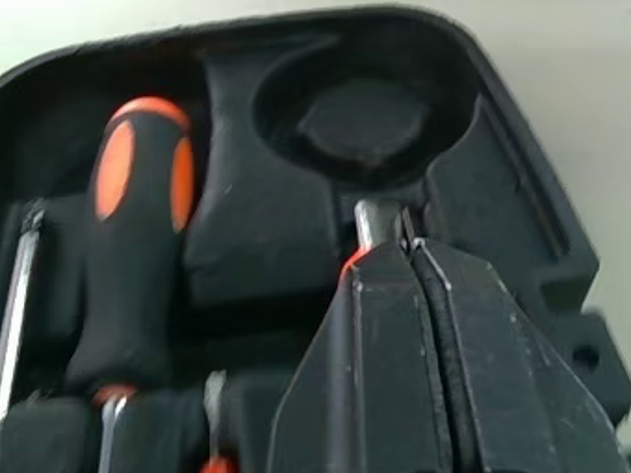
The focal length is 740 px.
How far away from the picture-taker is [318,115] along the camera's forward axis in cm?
18.7

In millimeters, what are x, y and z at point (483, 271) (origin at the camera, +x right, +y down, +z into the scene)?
(18, 4, 79)

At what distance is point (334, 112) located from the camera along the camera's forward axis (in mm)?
186

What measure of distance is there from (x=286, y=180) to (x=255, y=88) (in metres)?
0.04

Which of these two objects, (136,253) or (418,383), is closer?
(418,383)

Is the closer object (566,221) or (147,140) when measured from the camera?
(566,221)

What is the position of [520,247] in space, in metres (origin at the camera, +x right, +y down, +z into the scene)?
(0.042, 0.002, 0.147)

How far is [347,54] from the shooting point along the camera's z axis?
19.9 centimetres

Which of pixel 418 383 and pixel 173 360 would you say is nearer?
pixel 418 383

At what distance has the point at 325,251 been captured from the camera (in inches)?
6.20

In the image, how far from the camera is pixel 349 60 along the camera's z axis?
19.9cm

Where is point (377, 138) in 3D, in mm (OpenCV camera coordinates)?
(15, -24, 178)

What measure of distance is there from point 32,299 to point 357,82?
0.10 meters

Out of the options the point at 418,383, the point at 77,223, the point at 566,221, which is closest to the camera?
the point at 418,383

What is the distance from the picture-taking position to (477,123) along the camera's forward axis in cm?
16.9

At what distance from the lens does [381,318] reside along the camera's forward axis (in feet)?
0.23

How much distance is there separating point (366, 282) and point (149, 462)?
0.226ft

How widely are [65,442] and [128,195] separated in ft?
0.19

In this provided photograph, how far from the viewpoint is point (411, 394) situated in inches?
2.45

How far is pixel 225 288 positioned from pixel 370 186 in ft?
0.14

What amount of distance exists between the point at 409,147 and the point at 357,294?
109 millimetres

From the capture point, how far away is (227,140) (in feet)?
0.58

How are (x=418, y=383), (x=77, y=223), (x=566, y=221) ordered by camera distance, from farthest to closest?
(x=77, y=223) → (x=566, y=221) → (x=418, y=383)
